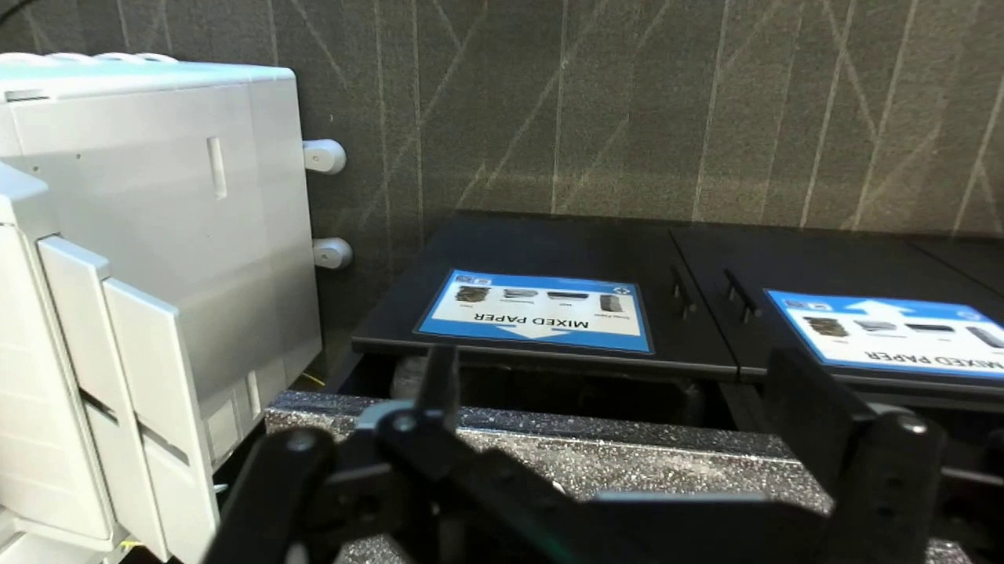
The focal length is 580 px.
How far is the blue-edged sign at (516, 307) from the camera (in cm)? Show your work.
True span ≈ 28.1 cm
Opposite edges: (435, 301), (642, 318)
Span in the image = √((642 - 435)² + (318 - 301)²) = 208 px
Depth = focal length × true span / span in the image = 580 × 28.1 / 208 = 78.4 cm
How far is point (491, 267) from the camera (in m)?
0.929
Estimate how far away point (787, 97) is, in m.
1.165
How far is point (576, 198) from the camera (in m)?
1.290
